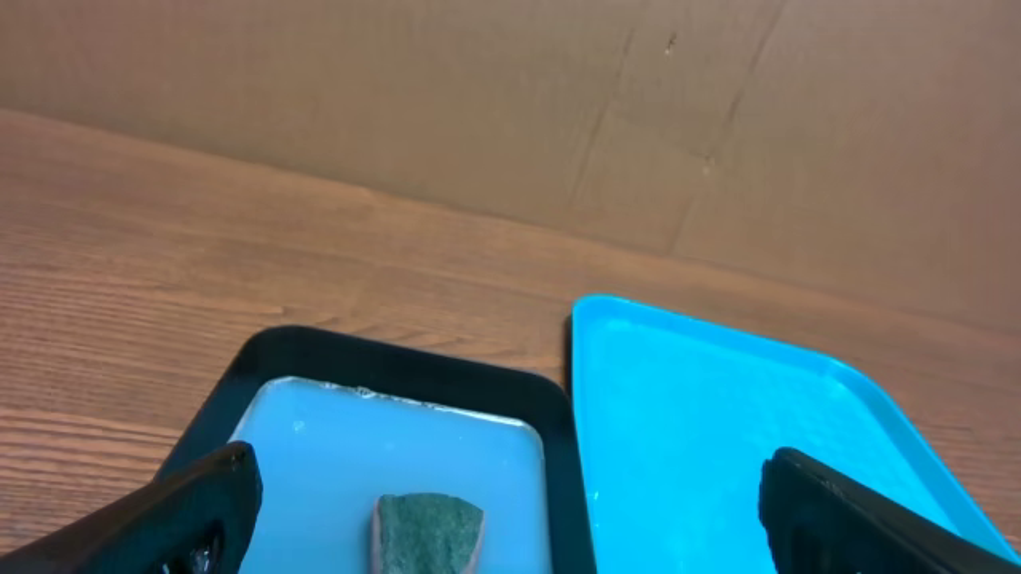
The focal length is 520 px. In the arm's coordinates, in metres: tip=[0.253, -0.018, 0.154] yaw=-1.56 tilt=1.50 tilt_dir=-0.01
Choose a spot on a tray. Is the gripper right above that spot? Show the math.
Tray: at (699, 396)
Where the gripper would land: below the image
Error right in the image: about 0.202 m
Error up in the image: about 0.251 m
Image right, in the arm's axes = (cos(yaw), sin(yaw)) = (cos(-1.56), sin(-1.56)) = (0.011, -1.000)
Image up, in the arm's axes = (-sin(yaw), cos(yaw)) = (1.000, 0.011)
Move = error right * image right + error up * image up = 0.202 * (0.011, -1.000) + 0.251 * (1.000, 0.011) = (0.253, -0.199) m
Goal = tip + move = (0.253, -0.018) + (0.253, -0.199) = (0.506, -0.217) m
Length of the move = sqrt(0.253^2 + (-0.199)^2) = 0.322 m
Lined up (within 0.02 m)? 0.322 >= 0.02, so no
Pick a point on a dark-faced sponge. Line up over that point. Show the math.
Dark-faced sponge: at (426, 525)
Where the gripper would land: below the image
Error right in the image: about 0.001 m
Error up in the image: about 0.082 m
Image right, in the arm's axes = (cos(yaw), sin(yaw)) = (cos(-1.56), sin(-1.56)) = (0.011, -1.000)
Image up, in the arm's axes = (-sin(yaw), cos(yaw)) = (1.000, 0.011)
Move = error right * image right + error up * image up = 0.001 * (0.011, -1.000) + 0.082 * (1.000, 0.011) = (0.082, 0.000) m
Goal = tip + move = (0.253, -0.018) + (0.082, 0.000) = (0.335, -0.018) m
Length of the move = sqrt(0.082^2 + 0.000^2) = 0.082 m
Lined up before moving (within 0.02 m)? 0.082 >= 0.02, so no
